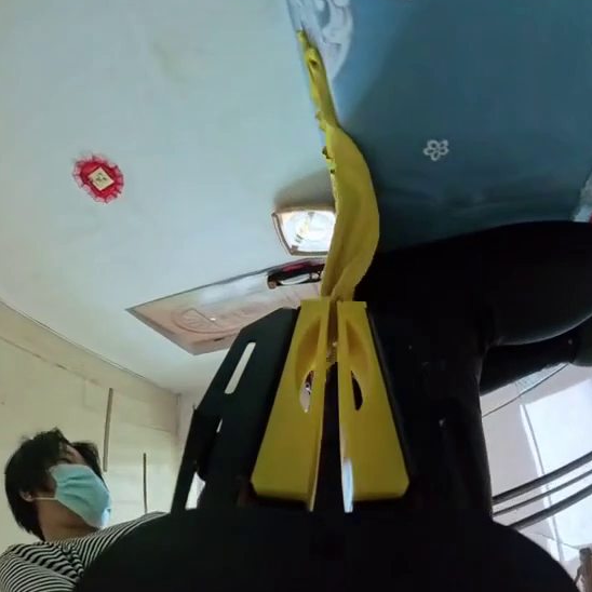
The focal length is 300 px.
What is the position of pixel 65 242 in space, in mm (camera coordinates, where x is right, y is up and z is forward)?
(-1800, 426, 1978)

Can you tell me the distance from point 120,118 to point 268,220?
1.220 meters

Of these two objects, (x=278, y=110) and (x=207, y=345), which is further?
(x=207, y=345)

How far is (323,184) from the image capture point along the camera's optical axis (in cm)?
181.7

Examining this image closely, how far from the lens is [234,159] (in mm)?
1711

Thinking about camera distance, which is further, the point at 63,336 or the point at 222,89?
the point at 63,336

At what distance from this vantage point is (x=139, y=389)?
4.280 m

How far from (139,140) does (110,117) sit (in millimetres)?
222

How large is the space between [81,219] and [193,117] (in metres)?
1.138

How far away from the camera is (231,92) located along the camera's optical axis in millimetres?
1344

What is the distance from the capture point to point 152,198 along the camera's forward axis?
6.070ft

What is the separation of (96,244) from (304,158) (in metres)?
1.687

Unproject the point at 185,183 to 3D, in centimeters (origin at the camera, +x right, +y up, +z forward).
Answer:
(-71.4, 71.4, 180.6)

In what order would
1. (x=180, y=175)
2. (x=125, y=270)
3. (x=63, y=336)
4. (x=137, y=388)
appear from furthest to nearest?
(x=137, y=388) → (x=63, y=336) → (x=125, y=270) → (x=180, y=175)

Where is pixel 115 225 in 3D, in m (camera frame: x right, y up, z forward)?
(-1.318, 0.515, 1.974)

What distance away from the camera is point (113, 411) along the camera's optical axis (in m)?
3.626

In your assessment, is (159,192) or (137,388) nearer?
(159,192)

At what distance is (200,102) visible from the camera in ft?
4.463

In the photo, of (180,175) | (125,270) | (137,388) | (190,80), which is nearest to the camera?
(190,80)

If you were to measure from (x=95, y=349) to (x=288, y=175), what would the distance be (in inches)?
134.91

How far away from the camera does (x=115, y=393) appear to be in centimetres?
375.7

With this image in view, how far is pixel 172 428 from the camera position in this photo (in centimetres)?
465.4

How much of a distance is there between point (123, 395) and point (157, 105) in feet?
12.970
